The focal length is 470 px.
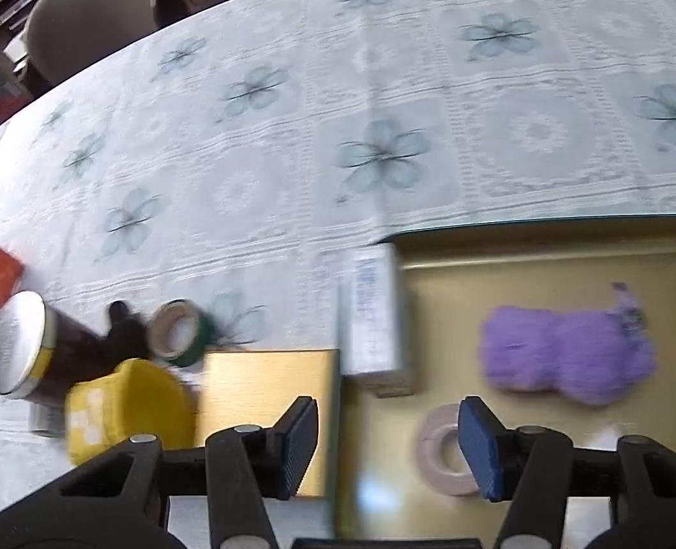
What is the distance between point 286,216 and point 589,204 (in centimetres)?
22.2

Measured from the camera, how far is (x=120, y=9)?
38.80 inches

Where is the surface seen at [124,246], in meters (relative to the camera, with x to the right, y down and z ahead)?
(-0.201, -0.028, 0.419)

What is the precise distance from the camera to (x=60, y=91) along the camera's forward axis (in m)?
0.669

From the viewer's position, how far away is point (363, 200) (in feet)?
1.147

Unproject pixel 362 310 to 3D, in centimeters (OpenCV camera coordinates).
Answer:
(1.3, 1.9, 25.3)

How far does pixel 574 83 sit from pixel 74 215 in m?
0.515

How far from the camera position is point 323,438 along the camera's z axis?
248 millimetres

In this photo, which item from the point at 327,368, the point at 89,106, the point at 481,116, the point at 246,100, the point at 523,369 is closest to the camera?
the point at 523,369

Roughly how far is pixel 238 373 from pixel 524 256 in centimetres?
19.2

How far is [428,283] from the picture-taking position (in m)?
0.302

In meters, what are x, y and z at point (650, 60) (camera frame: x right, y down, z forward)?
(0.272, -0.198, 0.329)

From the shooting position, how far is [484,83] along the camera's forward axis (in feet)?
1.207

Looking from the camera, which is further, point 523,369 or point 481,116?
point 481,116

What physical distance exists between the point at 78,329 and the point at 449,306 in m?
0.273

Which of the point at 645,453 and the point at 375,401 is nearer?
the point at 645,453

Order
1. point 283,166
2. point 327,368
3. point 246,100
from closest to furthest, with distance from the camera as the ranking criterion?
1. point 327,368
2. point 283,166
3. point 246,100

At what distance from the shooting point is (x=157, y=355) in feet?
1.113

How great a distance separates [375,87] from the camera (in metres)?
0.403

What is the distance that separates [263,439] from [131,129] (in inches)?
20.08

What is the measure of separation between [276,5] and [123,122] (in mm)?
238

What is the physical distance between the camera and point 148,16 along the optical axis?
0.981 meters
